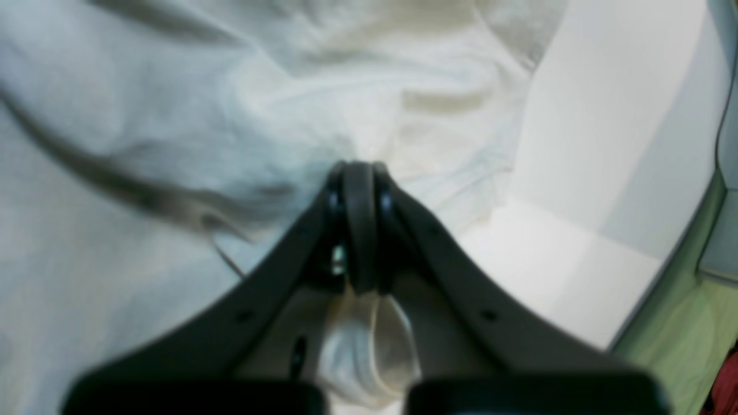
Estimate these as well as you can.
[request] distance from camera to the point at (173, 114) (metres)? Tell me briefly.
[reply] Depth: 0.110 m.
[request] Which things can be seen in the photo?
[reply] Pale rumpled fabric, black gripper jaws, a white surface, and a green area with a grey object at the right edge are in view.
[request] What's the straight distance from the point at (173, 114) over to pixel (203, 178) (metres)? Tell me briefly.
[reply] The distance is about 0.024 m.
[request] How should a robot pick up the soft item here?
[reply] It should pinch a raised fold gently between its jaws and lift slowly so that the fabric doesn't slip or snag.
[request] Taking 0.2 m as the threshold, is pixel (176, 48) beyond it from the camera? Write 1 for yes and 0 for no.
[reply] 0
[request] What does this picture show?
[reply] A close-up from a gripper's camera shows its dark jaws over crumpled, pale grey-blue fabric on a white surface.
